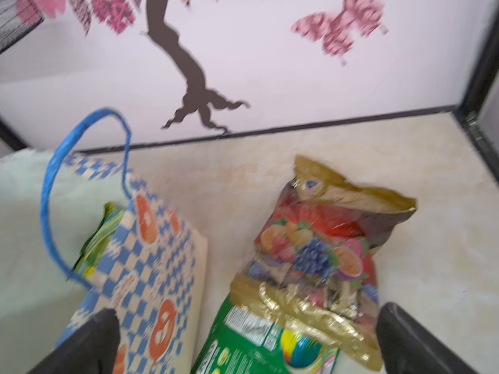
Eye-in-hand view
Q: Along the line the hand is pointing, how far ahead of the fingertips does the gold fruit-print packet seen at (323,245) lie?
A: Approx. 22.5cm.
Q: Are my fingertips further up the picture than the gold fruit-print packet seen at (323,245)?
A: No.
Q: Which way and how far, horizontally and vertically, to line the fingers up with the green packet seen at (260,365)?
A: 1.4cm right; 26.7cm down.
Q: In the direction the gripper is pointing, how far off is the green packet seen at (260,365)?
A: Approx. 13.5cm.
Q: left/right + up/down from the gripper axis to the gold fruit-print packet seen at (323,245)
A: 10.0cm right; 16.5cm down.
